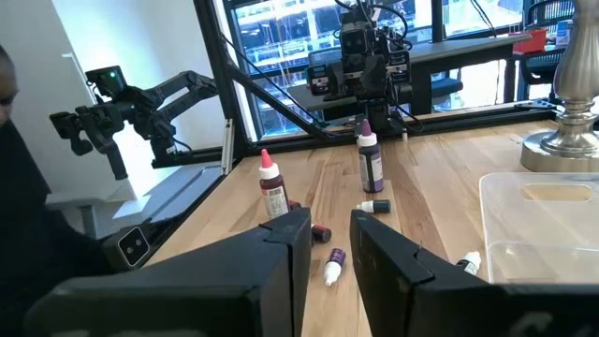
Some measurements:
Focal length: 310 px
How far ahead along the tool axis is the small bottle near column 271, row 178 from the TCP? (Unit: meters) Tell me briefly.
Approx. 0.296 m.
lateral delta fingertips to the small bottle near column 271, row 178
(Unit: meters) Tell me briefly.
Best guess: 0.059 m to the left.
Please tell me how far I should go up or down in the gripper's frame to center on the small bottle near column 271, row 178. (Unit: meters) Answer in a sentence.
Go 0.103 m down.
